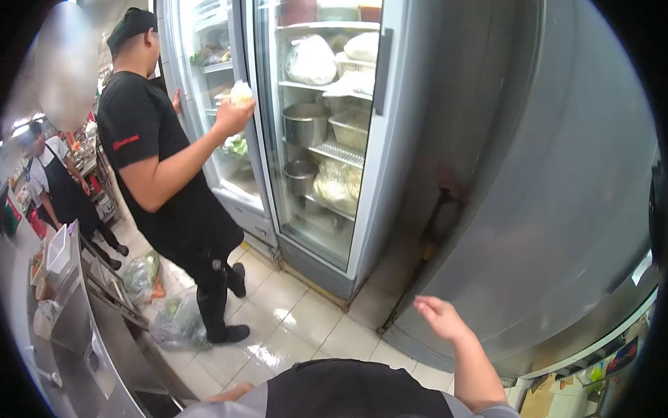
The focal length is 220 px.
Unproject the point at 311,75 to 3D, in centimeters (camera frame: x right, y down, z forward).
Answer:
(-7.2, -44.7, 63.7)

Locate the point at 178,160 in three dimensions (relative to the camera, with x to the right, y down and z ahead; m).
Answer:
(-0.357, -0.115, 0.407)

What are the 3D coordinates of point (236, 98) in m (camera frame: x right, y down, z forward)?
(-0.265, -0.307, 0.508)

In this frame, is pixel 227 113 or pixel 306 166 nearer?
pixel 227 113

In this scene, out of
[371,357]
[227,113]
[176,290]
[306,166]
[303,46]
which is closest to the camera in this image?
[227,113]

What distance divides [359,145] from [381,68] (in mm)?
420

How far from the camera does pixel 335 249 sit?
3.654 ft

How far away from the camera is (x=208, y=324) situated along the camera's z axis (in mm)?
982

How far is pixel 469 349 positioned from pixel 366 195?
21.08 inches

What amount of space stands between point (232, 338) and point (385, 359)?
985mm

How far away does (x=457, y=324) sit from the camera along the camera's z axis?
1.164 feet

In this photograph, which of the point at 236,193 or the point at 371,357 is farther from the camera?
the point at 236,193

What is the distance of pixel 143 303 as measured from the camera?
107.0cm

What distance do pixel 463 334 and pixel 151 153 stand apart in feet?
2.612

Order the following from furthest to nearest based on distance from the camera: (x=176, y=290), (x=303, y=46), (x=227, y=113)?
1. (x=176, y=290)
2. (x=303, y=46)
3. (x=227, y=113)

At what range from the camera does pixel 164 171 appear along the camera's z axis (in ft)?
1.263

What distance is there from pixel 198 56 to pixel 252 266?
1483mm

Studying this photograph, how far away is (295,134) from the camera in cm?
82.5

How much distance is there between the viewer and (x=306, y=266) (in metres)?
1.319

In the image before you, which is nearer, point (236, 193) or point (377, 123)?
point (377, 123)

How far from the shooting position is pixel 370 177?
0.651 meters

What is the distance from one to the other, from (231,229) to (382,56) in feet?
2.572

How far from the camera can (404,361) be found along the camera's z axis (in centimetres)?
107.4
